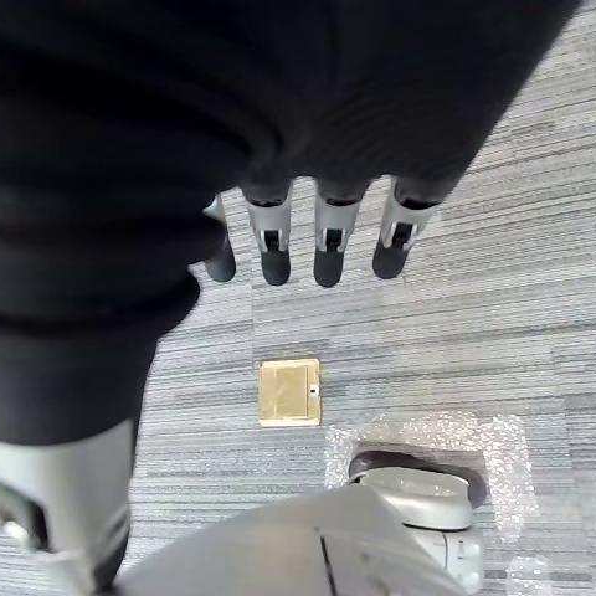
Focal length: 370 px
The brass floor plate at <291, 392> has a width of 11 centimeters.
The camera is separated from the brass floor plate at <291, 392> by 65 centimeters.
